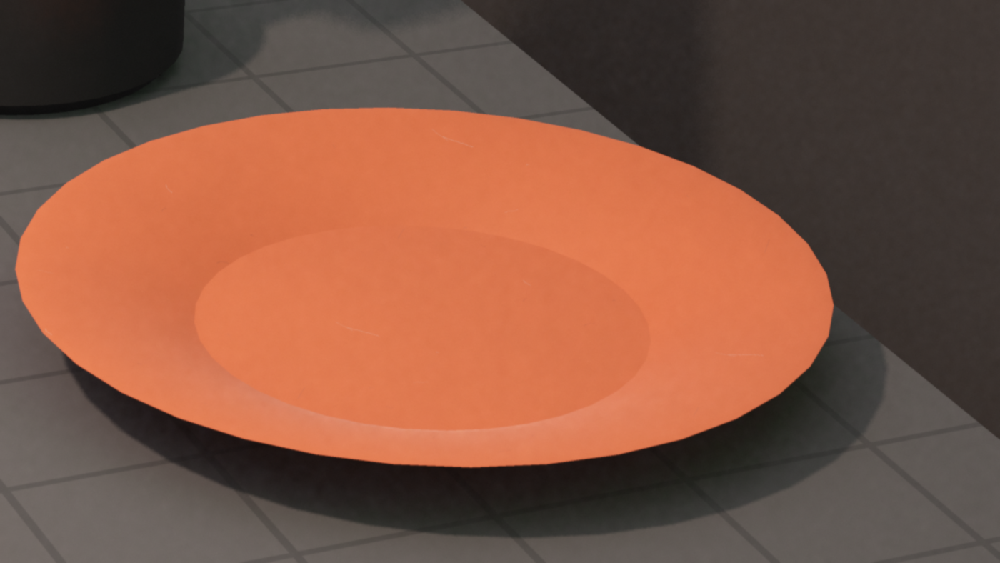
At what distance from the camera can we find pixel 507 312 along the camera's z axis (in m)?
0.85

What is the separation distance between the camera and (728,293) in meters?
0.85

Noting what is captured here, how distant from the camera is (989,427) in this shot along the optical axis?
99.2 cm

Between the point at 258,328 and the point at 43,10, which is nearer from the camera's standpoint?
the point at 258,328

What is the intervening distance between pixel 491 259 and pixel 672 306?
0.142 ft

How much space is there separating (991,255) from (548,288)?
16.0cm

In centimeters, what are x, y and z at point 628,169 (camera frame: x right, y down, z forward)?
(2.7, -2.4, 89.2)

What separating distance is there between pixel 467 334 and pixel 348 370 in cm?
3.0

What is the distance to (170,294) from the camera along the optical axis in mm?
840

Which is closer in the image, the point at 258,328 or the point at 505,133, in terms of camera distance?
the point at 258,328

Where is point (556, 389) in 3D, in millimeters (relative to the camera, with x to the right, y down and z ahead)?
(11, 21, 819)

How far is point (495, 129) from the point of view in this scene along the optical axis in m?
0.90

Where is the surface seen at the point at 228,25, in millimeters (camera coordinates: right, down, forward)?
(-64, -60, 986)

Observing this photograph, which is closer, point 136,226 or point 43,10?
point 136,226

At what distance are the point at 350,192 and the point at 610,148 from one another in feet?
0.19

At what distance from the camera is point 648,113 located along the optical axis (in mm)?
1123

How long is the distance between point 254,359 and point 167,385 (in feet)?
0.12

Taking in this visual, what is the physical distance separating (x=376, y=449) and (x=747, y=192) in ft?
1.07

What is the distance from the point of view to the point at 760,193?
42.29 inches

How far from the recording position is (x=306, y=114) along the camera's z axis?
90.3 cm

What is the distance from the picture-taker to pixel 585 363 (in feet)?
2.72
